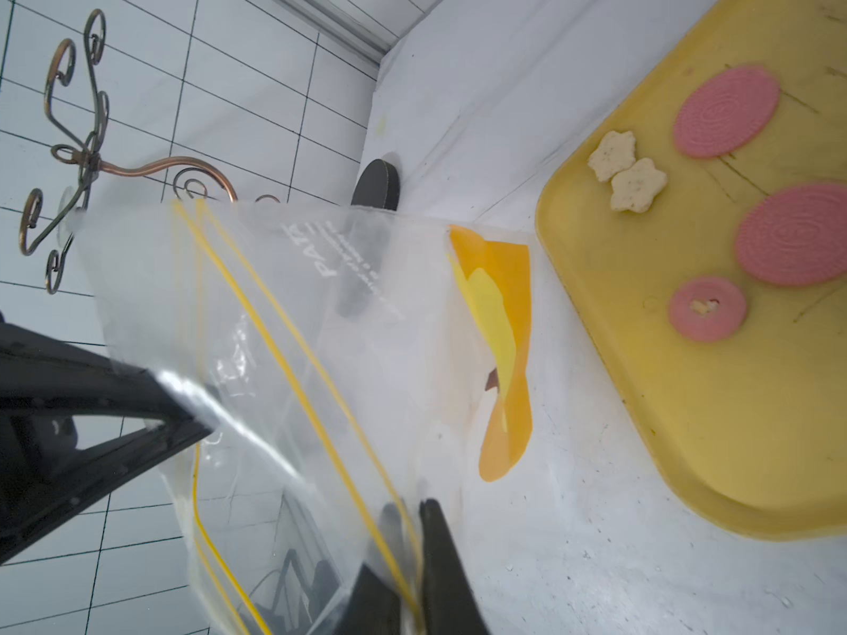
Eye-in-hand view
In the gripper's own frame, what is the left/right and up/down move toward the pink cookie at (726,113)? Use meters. To center the pink cookie at (726,113) on the tool axis, the gripper moves 0.164m right and 0.094m up.
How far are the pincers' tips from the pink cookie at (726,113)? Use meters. The gap from the gripper tips to the pink cookie at (726,113) is around 0.241m.
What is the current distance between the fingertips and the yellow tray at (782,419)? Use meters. The straight-line distance between the gripper tips and the yellow tray at (782,419) is 0.171m.
